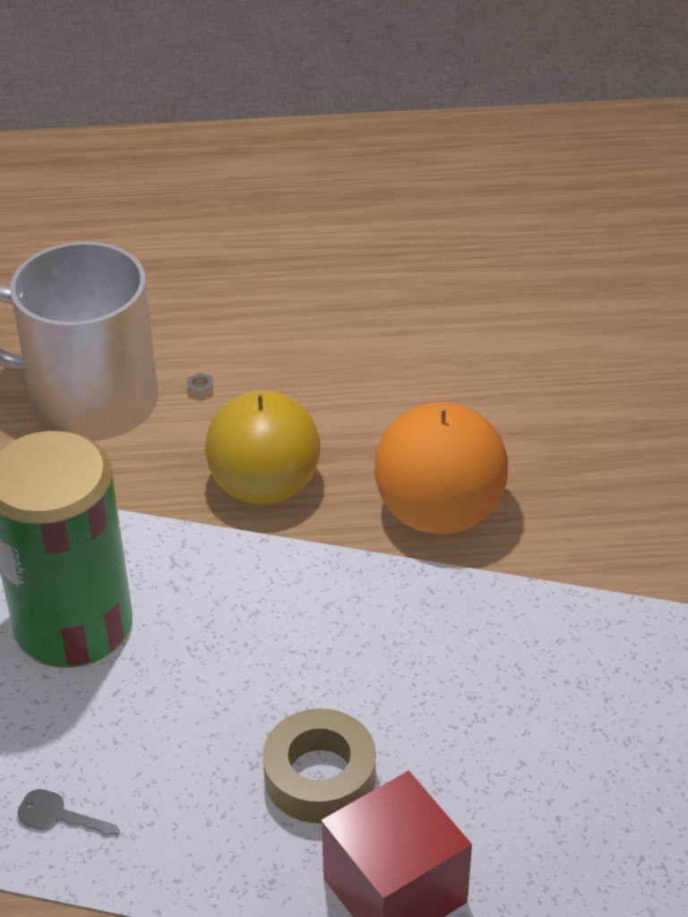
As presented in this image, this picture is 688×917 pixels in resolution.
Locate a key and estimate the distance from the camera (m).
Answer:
[55, 811], 0.857 m

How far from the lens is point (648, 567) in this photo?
97.9 centimetres

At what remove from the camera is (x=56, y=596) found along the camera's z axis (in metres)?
0.882

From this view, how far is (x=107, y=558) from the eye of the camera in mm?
884

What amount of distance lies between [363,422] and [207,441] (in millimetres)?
117

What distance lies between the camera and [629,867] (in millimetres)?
835

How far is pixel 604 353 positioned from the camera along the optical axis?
111.5cm

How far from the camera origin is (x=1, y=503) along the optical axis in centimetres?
84.9

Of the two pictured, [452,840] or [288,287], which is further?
[288,287]

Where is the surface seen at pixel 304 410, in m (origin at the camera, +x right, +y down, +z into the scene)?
(-0.023, -0.028, 1.000)

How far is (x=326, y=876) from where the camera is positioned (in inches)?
32.51

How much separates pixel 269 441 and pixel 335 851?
26.5 centimetres

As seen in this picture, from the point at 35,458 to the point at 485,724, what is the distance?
272mm

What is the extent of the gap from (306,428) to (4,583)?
0.656 feet

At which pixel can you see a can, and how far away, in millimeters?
[62,550], 859 millimeters

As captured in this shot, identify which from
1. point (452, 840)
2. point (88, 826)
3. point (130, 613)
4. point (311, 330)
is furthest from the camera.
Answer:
point (311, 330)

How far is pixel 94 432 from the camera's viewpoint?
3.458 ft

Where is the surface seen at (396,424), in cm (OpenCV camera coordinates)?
(3.0, -2.0, 97.7)

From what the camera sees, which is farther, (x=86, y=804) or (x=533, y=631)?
(x=533, y=631)
